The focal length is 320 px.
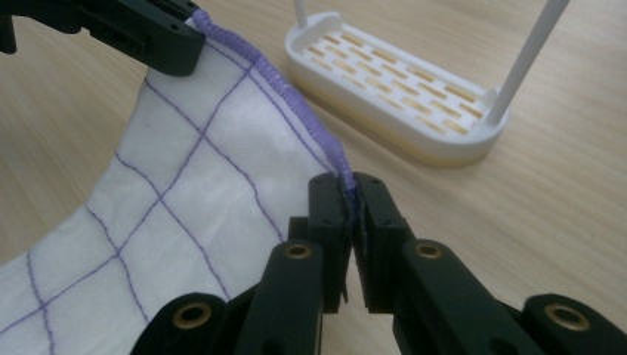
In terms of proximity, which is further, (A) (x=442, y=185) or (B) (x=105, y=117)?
(B) (x=105, y=117)

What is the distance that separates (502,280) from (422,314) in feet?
0.439

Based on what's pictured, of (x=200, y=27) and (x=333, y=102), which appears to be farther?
(x=333, y=102)

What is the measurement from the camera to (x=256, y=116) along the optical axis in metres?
0.129

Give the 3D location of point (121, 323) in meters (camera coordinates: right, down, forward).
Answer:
(-0.101, 0.077, 0.168)

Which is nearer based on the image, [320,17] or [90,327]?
[90,327]

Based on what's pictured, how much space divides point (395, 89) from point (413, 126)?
4.7cm

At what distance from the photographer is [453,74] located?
222 millimetres

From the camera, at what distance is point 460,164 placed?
196 millimetres

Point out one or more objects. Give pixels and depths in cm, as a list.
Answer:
- purple hem [296,104]: 11.9 cm

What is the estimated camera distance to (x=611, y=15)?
0.261 meters

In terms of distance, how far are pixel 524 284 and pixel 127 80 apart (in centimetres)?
31.7

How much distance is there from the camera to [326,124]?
227 millimetres

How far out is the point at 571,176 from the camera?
0.622 ft

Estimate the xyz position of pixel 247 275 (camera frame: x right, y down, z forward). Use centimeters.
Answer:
(-3.2, 4.9, 16.0)

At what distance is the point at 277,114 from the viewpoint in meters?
0.123

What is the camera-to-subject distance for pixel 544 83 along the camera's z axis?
0.753 feet

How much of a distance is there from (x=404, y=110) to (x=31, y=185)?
261 millimetres
